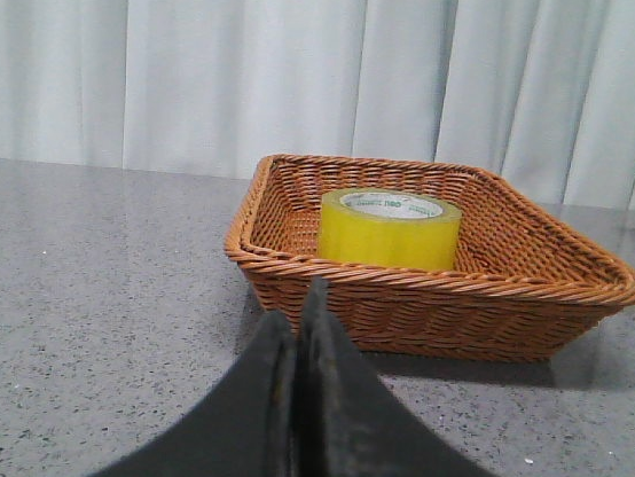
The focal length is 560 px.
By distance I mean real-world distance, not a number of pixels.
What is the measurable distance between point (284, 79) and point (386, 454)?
0.721m

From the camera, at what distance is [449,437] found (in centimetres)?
27.9

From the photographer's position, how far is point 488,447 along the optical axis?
0.901ft

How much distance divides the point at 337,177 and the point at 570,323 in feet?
1.086

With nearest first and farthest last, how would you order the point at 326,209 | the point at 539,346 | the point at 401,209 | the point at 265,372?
the point at 265,372
the point at 539,346
the point at 326,209
the point at 401,209

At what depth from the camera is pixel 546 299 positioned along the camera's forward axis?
298 millimetres

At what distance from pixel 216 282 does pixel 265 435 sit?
0.369 m

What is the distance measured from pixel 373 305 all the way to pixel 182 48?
1.784 feet

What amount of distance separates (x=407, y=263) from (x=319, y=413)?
0.329m

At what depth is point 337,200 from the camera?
1.463 ft

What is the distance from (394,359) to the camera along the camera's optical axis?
344 millimetres

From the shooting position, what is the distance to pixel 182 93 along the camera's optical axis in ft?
2.452

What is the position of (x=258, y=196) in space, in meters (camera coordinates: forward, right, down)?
(0.432, -0.046, -0.032)

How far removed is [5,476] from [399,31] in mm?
659

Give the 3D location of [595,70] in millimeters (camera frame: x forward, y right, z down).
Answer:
(762, 371, -225)

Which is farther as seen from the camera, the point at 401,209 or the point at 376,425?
the point at 401,209

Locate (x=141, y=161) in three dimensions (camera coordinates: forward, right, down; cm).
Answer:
(77.8, -24.5, -10.8)

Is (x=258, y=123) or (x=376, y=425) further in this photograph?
(x=258, y=123)

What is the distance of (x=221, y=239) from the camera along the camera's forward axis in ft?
1.746

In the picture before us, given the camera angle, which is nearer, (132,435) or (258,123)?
(132,435)

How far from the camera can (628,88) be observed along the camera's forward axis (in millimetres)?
756

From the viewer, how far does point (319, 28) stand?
2.372 ft

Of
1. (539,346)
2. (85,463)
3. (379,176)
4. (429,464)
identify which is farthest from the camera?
(379,176)
